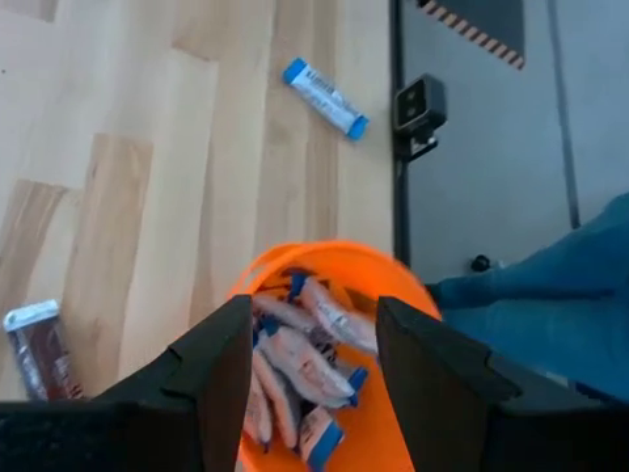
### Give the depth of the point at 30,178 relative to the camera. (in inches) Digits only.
10.8

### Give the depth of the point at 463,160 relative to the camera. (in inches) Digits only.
71.1

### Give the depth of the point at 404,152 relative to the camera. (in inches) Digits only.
17.6

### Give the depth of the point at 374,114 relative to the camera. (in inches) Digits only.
17.5

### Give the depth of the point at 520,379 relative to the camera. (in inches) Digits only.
2.7

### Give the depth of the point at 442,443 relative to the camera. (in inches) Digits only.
2.9

